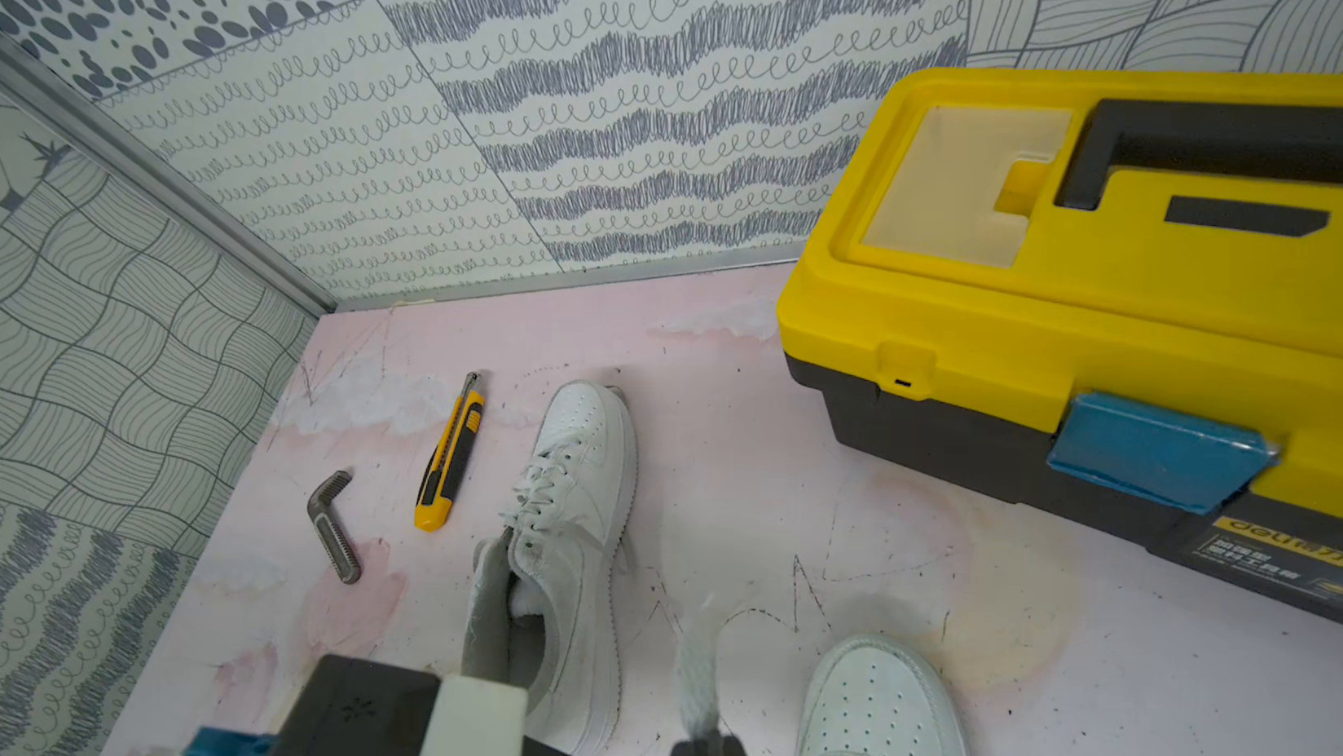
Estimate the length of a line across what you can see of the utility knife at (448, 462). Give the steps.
True size ≈ 16.0 cm
Edges: (422, 530), (483, 373)
Apparent size = √((483 − 422)² + (530 − 373)²) = 168 px
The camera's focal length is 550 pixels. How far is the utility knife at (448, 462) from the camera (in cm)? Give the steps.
Depth = focal length × true size ÷ apparent size = 550 × 16.0 ÷ 168 = 52.4 cm
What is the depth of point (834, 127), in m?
0.438
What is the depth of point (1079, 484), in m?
0.300
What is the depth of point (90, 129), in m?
0.540
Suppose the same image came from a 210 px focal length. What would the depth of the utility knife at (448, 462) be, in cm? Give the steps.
Depth = focal length × true size ÷ apparent size = 210 × 16.0 ÷ 168 = 20.0 cm
